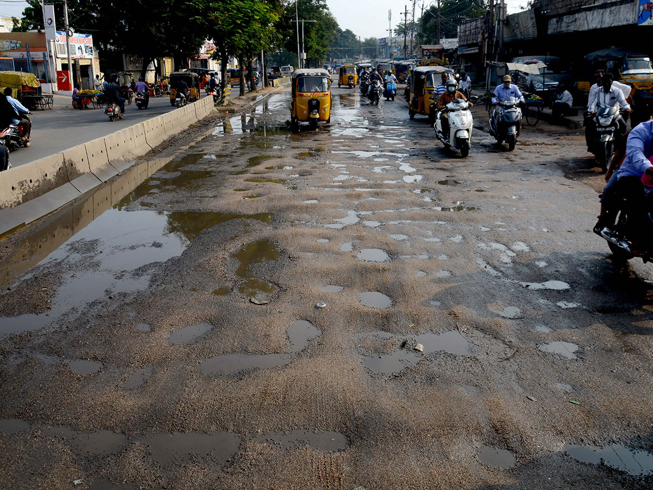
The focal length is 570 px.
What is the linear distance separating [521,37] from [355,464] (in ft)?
124

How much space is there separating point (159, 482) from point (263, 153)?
12098mm

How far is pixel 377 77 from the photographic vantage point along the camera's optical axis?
31.7 metres

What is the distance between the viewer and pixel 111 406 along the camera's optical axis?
3.70 m

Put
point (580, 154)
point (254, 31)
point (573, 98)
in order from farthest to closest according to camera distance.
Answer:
point (254, 31), point (573, 98), point (580, 154)

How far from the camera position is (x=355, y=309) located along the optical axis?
5.19 meters

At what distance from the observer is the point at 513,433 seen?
339cm

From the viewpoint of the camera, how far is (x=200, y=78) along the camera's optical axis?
124 feet

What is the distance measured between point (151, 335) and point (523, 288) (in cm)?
350

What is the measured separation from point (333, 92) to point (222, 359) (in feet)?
139

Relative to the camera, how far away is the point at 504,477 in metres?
3.02

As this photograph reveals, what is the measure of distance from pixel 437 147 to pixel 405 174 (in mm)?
4162

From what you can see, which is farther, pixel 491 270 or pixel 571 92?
pixel 571 92

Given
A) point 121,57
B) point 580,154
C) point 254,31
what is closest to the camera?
point 580,154

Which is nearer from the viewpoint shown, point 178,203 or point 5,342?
point 5,342

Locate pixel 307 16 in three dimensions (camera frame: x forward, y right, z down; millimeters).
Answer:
(79500, -2598, -31595)

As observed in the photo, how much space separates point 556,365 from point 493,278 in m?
1.79

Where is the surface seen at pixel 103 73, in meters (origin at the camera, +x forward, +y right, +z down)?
(49.69, -19.28, -14.85)

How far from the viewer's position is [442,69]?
21.5 m

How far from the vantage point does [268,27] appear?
118 ft

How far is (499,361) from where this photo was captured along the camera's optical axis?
424 centimetres

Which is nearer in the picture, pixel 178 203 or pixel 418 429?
pixel 418 429

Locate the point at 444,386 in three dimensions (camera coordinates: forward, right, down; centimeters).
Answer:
(391, 80, 96)
